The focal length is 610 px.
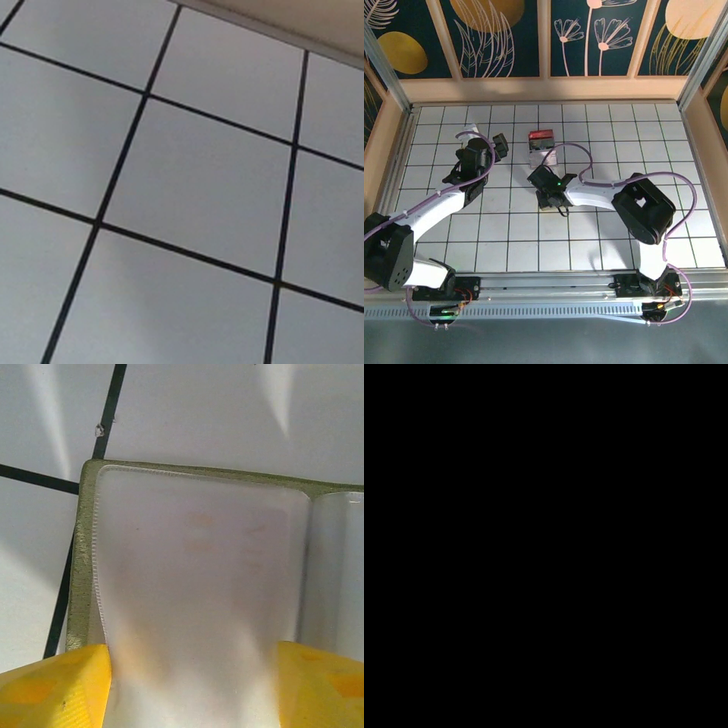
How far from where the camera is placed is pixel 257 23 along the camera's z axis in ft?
1.486

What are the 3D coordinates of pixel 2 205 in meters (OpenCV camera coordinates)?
(-0.090, 0.011, 0.314)

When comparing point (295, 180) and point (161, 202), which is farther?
point (295, 180)

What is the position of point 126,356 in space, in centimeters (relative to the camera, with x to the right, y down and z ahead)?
(-2.5, 7.9, 28.6)

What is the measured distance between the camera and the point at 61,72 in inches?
14.79

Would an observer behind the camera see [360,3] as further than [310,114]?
Yes

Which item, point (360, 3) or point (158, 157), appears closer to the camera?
point (158, 157)

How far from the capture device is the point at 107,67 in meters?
0.388

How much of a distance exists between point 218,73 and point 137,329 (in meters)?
0.189

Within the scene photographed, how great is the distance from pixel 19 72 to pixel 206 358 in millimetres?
199

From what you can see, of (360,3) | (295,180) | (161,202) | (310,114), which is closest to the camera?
(161,202)

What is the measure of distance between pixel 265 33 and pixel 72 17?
14.3 cm

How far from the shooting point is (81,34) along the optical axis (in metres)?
0.399

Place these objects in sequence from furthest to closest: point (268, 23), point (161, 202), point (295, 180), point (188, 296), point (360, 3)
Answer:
point (268, 23) → point (360, 3) → point (295, 180) → point (161, 202) → point (188, 296)

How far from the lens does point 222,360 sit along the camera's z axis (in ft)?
0.971

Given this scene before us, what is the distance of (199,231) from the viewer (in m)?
0.334

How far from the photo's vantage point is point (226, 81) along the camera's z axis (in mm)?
407

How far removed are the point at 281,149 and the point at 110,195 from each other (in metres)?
0.116

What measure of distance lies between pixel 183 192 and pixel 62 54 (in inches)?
4.77

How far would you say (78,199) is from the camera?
32.8 centimetres

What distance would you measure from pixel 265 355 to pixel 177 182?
0.106 meters

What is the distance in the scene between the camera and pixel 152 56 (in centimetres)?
40.4

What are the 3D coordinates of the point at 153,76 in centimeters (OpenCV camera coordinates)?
(-1.8, -6.8, 39.4)
